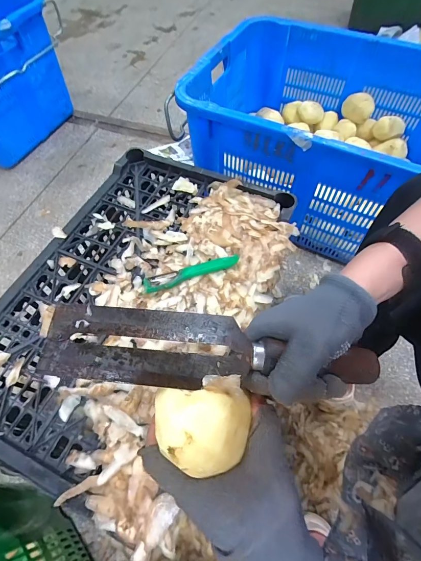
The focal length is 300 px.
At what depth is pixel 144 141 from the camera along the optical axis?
1082 mm

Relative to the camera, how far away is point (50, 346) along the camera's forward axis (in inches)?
8.12

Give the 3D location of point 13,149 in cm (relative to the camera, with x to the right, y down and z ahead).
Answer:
(-66.1, -44.0, 101.0)

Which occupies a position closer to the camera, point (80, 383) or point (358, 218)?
point (80, 383)

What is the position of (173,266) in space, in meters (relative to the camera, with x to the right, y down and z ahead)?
(-0.061, -0.024, 0.498)

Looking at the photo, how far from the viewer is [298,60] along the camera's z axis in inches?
30.50

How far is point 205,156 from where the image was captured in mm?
718

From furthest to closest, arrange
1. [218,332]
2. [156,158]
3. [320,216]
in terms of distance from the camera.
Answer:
[320,216] > [156,158] > [218,332]

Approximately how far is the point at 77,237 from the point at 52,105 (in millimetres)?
800

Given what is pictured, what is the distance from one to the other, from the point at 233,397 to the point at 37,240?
2.841 ft

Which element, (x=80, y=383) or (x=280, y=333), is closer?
(x=280, y=333)

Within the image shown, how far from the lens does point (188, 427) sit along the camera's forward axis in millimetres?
191

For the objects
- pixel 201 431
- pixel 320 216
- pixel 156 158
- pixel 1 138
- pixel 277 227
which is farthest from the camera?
pixel 1 138

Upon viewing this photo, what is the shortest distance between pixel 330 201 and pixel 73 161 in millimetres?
861

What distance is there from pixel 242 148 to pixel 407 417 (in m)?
0.56

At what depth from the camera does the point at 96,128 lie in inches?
43.87

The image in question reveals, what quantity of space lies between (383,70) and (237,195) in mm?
527

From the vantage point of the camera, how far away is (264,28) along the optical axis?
0.72 m

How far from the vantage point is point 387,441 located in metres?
0.44

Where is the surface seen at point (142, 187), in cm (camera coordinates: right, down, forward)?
(-13.7, -18.9, 60.8)

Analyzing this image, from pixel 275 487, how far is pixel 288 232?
40.7 centimetres

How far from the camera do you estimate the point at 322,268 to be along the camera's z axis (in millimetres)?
817

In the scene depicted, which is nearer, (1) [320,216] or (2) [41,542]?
(2) [41,542]
